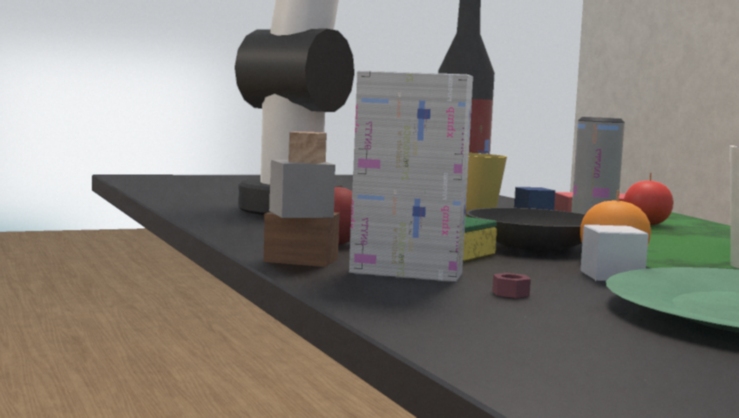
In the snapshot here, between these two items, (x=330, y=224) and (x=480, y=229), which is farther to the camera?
(x=480, y=229)

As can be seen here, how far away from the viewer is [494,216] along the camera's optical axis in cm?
99.3

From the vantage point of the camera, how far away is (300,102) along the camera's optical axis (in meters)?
1.088

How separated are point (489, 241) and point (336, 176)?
2.754 feet

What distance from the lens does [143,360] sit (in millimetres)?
2690

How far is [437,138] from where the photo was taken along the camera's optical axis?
724 mm

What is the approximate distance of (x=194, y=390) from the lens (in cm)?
243.4

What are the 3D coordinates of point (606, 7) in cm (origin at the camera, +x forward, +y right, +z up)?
(587.9, 153.5, 130.9)

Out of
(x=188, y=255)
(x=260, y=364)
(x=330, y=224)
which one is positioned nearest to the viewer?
(x=330, y=224)

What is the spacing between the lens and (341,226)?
87.0 centimetres

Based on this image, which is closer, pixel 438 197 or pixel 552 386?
pixel 552 386

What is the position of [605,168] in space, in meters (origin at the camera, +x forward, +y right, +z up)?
(1.038, 0.270, 0.046)

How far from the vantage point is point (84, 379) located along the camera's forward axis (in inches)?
98.05

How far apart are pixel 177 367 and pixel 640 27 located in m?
3.993

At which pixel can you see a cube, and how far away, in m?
[613,251], 0.760 m

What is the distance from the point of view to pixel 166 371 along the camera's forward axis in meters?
2.590

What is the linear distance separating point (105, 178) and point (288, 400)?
3.637 feet

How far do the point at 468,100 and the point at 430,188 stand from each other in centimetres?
7.7
